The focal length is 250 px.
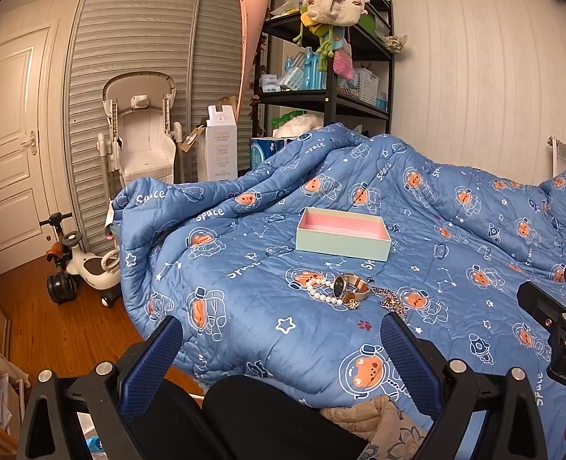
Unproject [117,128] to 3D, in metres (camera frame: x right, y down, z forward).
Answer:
(-0.961, -0.608, 1.120)

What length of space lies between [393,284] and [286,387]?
272mm

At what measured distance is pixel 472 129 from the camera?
3.647ft

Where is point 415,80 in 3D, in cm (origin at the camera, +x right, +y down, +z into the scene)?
(87.8, -101.9, 126.3)

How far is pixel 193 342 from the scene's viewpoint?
39.0 centimetres

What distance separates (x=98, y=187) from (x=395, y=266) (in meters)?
1.630

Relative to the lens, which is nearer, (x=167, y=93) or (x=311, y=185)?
(x=311, y=185)

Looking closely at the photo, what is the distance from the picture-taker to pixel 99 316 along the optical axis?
97.4cm

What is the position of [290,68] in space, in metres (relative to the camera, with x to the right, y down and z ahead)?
(0.042, -0.874, 1.128)

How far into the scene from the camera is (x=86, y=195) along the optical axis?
118.8 centimetres

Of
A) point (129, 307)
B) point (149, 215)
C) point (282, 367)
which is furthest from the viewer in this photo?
point (149, 215)

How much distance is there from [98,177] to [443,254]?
173.9 centimetres

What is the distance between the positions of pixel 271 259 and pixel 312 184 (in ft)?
1.036

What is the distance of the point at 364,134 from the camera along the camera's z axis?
64.12 inches

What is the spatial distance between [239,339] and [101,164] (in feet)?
4.492

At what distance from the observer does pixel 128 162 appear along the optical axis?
122.5 centimetres

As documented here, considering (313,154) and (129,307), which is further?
(313,154)

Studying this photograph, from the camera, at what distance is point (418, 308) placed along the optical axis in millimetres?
362

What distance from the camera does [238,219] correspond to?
2.145ft

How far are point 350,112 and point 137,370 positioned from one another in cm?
168.6

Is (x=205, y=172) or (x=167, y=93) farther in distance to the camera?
(x=167, y=93)

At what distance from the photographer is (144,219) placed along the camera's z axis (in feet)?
1.551

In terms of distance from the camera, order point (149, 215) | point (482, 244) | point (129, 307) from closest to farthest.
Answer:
point (129, 307) → point (149, 215) → point (482, 244)
